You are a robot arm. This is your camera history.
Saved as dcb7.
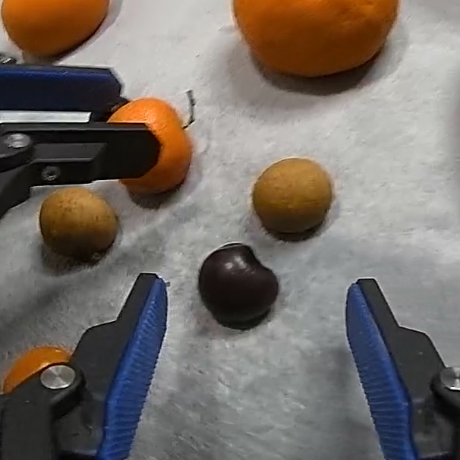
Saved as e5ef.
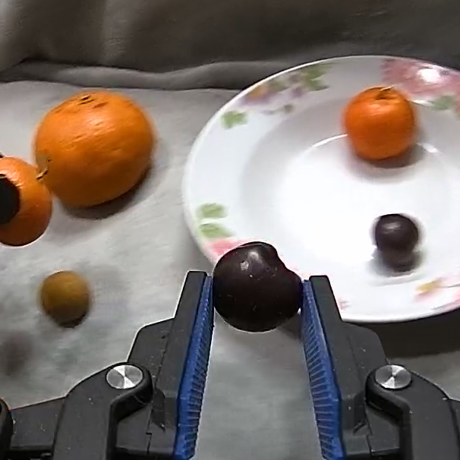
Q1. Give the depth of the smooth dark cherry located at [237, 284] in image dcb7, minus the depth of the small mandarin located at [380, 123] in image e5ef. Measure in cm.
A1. -9.8 centimeters

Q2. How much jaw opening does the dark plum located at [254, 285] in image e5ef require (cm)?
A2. 2.2 centimeters

